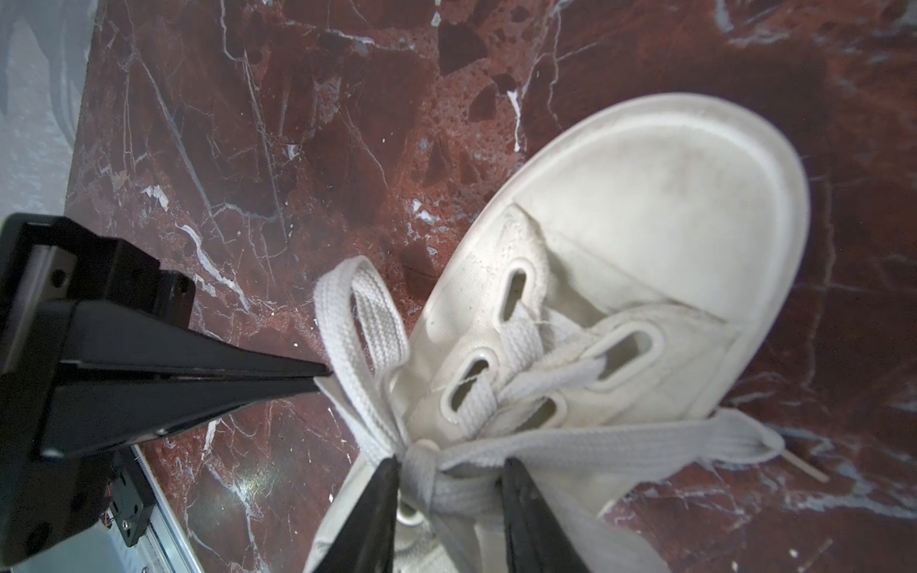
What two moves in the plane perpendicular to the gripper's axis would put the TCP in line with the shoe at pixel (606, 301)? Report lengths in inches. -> right by 1.9 in and up by 1.6 in
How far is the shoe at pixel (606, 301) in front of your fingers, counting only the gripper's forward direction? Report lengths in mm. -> ~21 mm
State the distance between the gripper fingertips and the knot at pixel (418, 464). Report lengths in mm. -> ~9 mm
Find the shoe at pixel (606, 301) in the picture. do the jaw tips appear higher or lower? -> lower
